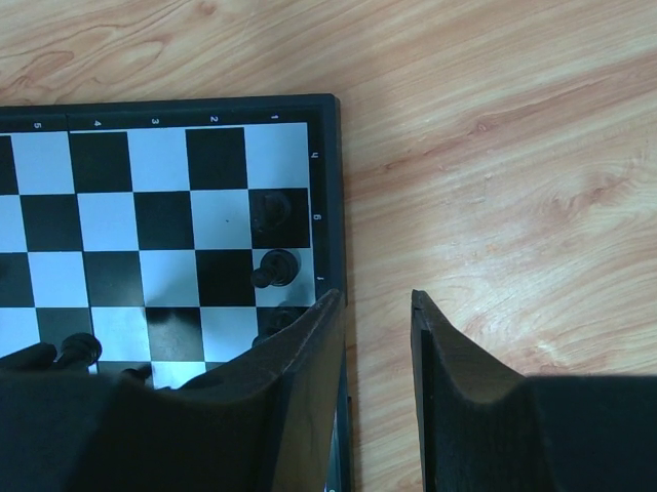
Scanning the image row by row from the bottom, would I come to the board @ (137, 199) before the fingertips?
no
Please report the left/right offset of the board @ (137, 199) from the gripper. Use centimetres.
left: 13.1
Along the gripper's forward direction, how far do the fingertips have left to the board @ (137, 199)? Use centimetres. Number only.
8.7
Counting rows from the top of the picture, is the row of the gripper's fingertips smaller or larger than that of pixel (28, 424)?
smaller
